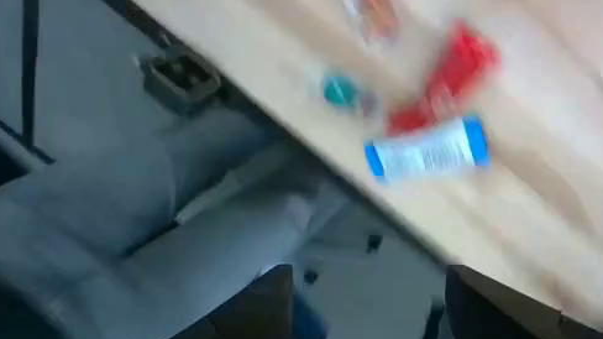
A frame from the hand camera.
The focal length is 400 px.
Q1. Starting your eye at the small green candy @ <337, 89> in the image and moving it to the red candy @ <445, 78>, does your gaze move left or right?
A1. right

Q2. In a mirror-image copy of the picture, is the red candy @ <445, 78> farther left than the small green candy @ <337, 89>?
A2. yes

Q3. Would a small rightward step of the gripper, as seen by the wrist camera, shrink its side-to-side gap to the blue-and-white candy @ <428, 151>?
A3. yes

